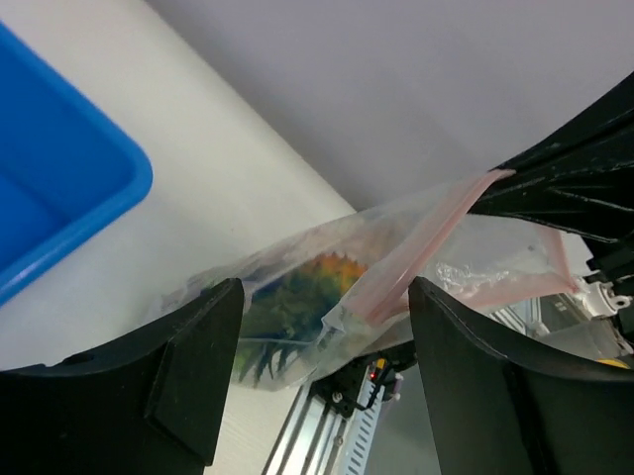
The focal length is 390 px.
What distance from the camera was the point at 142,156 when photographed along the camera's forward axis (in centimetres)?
36.0

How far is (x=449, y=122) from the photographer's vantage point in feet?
2.080

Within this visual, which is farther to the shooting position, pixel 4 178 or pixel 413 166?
pixel 413 166

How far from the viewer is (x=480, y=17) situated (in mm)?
535

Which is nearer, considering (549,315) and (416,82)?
(416,82)

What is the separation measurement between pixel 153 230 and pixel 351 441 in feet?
1.226

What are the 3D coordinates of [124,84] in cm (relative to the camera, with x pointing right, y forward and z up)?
(-27.9, 54.1, 21.7)

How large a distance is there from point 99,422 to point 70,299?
389mm

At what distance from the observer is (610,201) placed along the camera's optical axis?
17.9 centimetres

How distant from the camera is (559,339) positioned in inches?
35.43

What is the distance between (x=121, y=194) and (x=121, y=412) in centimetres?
30.7

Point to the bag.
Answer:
(326,286)

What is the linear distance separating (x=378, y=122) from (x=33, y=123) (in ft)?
1.625

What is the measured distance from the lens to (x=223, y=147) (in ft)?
1.988

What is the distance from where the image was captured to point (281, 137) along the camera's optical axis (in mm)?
751

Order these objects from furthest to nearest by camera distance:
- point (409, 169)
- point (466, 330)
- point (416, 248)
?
1. point (409, 169)
2. point (416, 248)
3. point (466, 330)

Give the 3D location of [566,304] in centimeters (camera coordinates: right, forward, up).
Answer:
(79.9, 125.5, -21.7)

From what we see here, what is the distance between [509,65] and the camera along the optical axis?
1.836 feet
